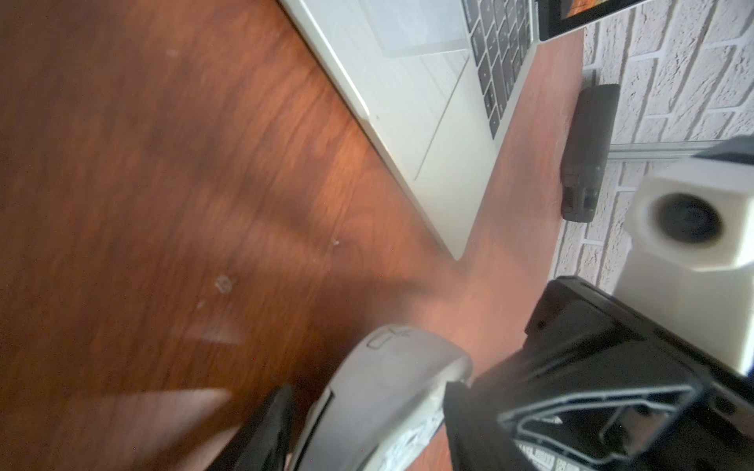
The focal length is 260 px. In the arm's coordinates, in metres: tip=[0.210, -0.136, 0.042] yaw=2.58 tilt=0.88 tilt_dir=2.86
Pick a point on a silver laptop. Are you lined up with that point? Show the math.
Silver laptop: pixel (428, 64)
Where the gripper would land, going straight down: (371, 392)
Offset right in the picture ≈ 0.069 m
Offset up in the picture ≈ 0.121 m
Picture right, in the arm's axes = (cos(yaw), sin(yaw)) = (cos(2.58), sin(2.58)) = (-0.846, 0.533)
Picture up, in the arm's axes = (-sin(yaw), cos(yaw)) = (-0.533, -0.846)
Move = offset right × picture right + offset up × picture up = 0.069 × (-0.846, 0.533) + 0.121 × (-0.533, -0.846) = (-0.123, -0.066) m
New position = tip + move = (0.210, -0.136) + (-0.123, -0.066) = (0.087, -0.202) m
Length of the move = √((-0.123)² + (-0.066)²) = 0.140 m
Lined up (within 0.02 m)? 0.140 ≥ 0.02, so no
